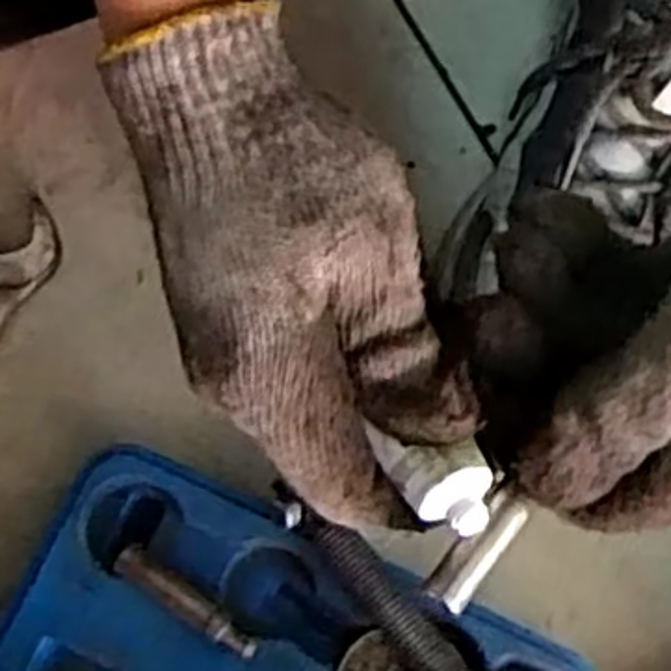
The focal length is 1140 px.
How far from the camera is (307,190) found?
0.29 meters

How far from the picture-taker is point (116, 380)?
1.425 ft

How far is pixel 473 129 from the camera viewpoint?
18.16 inches

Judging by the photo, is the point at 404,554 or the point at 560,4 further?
the point at 560,4

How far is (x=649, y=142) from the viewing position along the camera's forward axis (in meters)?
0.39

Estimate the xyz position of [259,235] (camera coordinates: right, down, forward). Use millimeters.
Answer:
(-19, -25, 286)

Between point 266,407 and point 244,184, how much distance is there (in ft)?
0.19

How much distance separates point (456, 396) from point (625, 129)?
0.14m

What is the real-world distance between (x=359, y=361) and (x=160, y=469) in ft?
0.42

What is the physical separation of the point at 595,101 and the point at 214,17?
0.480ft

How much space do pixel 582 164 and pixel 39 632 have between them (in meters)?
0.24

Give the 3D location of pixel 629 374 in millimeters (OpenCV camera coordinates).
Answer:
(72, 9, 281)

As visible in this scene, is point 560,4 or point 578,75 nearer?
point 578,75

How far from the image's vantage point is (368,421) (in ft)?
1.00

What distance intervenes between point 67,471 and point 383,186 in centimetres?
19.5

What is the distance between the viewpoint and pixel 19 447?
0.43 m

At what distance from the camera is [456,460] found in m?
0.29

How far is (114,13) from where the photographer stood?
303 mm

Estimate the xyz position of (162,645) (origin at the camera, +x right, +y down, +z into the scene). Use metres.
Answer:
(-0.058, 0.104, 0.386)

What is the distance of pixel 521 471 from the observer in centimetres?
29.6
